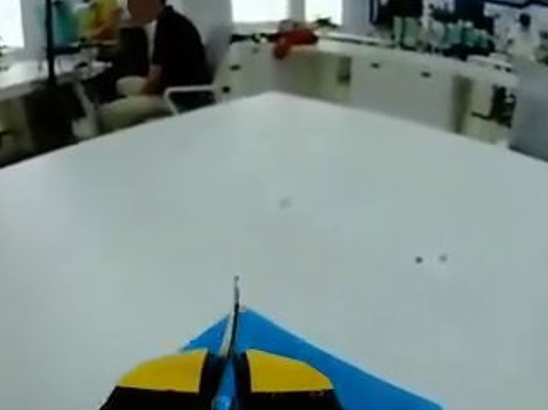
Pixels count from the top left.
Along the camera's viewing axis, point [212, 2] is 12 ft out.
The distance between the lens and point [285, 81] is 10 ft.
Checking the blue container at [360, 400] against point [435, 30], the one with less depth is the blue container at [360, 400].
Between point [60, 355] and point [407, 95], the greater distance from the camera belongs to point [407, 95].
In this image, the depth of point [7, 6] is roughly 9 ft.
A straight line from point [285, 81] to point [60, 355] would be 10 ft long.
The segment joining point [423, 391] and point [407, 95] has a length of 8 ft.
